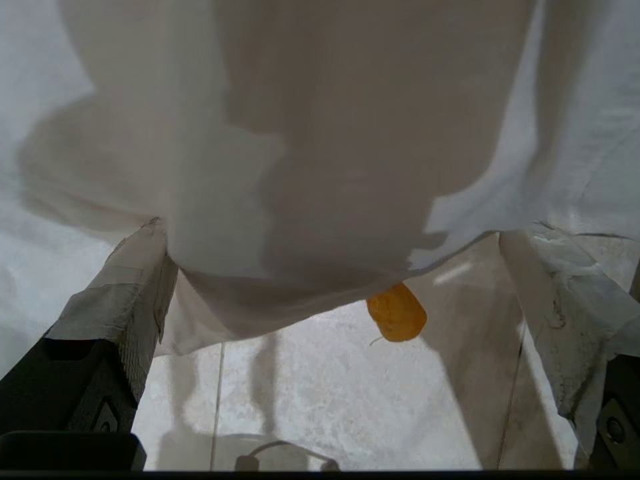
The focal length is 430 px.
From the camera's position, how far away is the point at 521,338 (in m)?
0.480

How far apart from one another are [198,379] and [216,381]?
0.020 meters

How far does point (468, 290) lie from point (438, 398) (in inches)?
4.97

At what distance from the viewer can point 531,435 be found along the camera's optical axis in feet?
1.610

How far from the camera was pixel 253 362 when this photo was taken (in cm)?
47.1

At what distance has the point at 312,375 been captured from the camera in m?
0.475

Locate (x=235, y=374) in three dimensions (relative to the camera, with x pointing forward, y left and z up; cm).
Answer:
(47.2, 9.3, -14.9)

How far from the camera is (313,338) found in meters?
0.470

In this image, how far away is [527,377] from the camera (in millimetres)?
483

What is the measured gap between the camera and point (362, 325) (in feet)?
1.544

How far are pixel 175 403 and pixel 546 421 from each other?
1.373ft

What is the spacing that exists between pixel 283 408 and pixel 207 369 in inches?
3.75

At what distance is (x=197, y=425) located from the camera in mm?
476

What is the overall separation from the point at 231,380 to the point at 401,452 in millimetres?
209

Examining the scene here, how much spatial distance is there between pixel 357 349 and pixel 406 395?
78mm

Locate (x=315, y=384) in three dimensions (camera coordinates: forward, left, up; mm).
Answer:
(476, 6, -160)

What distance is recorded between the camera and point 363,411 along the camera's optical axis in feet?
1.579

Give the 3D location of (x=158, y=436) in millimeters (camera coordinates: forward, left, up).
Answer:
(475, 182, -221)
